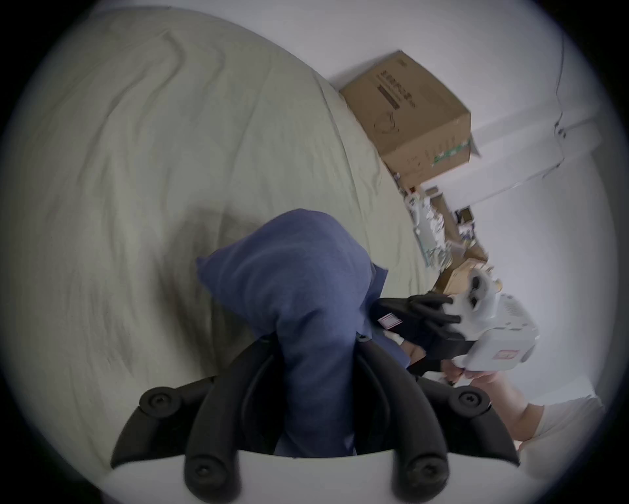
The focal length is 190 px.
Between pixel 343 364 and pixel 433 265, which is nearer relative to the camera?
pixel 343 364

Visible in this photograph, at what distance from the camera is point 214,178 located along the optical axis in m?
0.139

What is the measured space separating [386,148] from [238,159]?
786 millimetres

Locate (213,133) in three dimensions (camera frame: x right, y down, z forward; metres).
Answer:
(-0.105, -0.125, 0.151)

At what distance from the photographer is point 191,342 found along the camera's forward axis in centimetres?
8.9

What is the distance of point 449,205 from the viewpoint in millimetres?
2261

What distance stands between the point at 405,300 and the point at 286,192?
0.192 m

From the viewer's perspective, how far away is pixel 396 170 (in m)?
0.855

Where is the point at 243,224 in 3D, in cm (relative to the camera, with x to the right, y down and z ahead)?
(-6.0, -2.4, 14.7)

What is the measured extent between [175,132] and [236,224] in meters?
0.113

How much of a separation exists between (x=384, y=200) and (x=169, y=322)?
529 mm

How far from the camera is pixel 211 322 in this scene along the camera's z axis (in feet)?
0.341

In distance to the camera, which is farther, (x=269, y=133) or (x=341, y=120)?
(x=341, y=120)

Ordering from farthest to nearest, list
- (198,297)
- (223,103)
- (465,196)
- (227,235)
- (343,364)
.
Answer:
1. (465,196)
2. (223,103)
3. (227,235)
4. (198,297)
5. (343,364)

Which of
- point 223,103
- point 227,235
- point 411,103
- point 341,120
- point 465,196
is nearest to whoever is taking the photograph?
point 227,235

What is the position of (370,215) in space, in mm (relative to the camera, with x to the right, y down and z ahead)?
(109, -73, 354)

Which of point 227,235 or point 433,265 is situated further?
point 433,265

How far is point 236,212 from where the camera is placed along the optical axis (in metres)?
0.146

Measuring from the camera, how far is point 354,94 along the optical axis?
79.2 cm

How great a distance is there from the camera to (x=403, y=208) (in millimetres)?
678

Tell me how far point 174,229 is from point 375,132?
93.6 centimetres

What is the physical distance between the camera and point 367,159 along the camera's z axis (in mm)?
541

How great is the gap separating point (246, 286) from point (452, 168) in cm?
133.5
